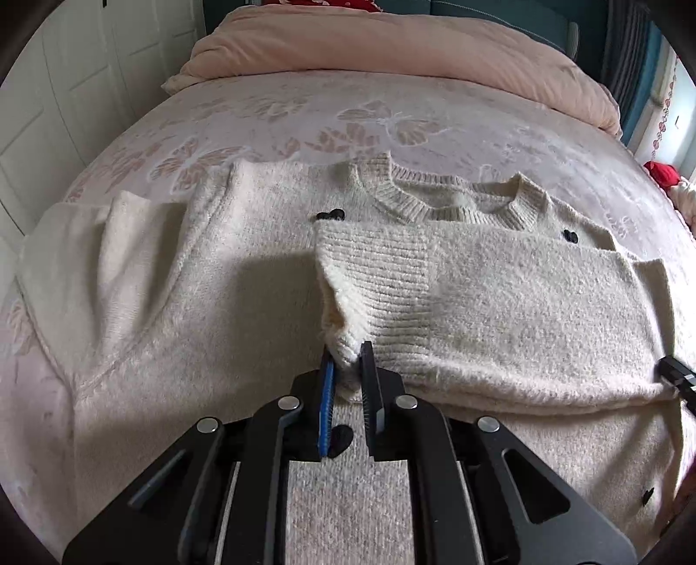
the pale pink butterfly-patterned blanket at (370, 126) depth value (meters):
0.288
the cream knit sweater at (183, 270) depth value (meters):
0.160
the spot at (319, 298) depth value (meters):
0.150
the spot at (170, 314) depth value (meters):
0.140
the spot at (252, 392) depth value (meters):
0.120
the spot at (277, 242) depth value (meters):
0.173
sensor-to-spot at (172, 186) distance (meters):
0.222
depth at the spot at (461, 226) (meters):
0.161
